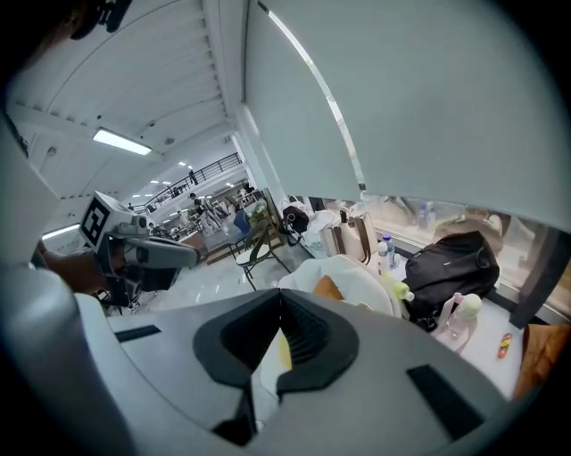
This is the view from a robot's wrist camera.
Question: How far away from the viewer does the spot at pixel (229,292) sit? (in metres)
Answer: The spot at pixel (229,292) sits about 1.63 meters away.

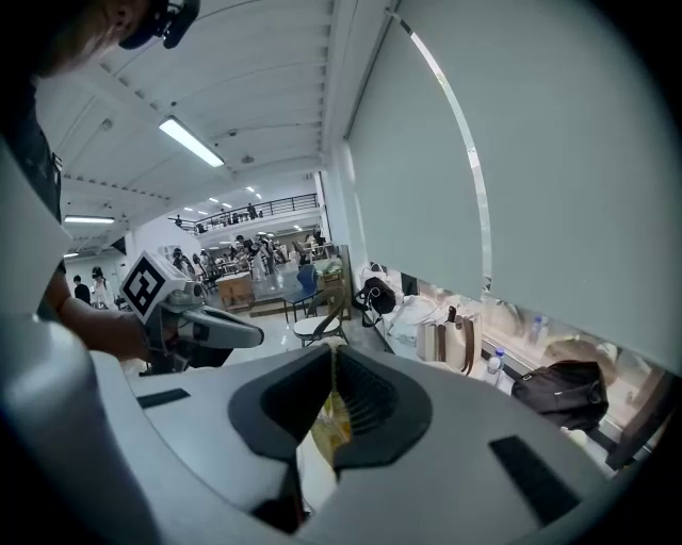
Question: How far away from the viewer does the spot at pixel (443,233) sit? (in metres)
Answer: The spot at pixel (443,233) sits about 0.77 meters away.

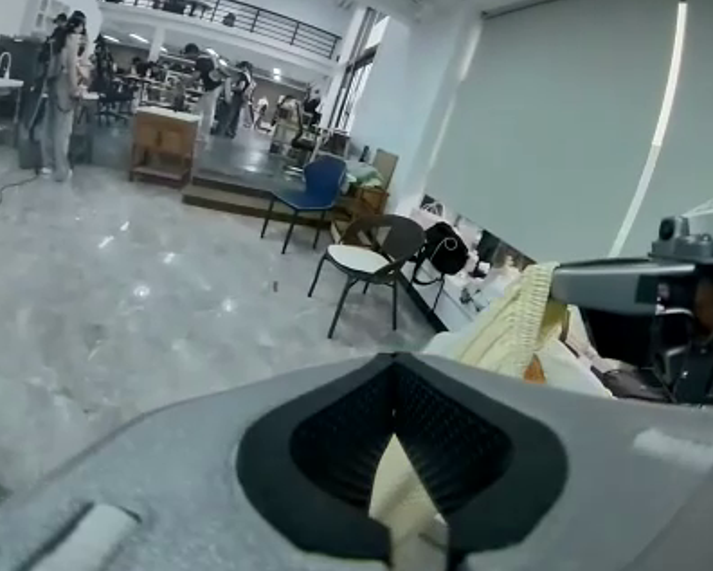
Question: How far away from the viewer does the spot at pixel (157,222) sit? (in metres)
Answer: The spot at pixel (157,222) sits about 1.95 meters away.

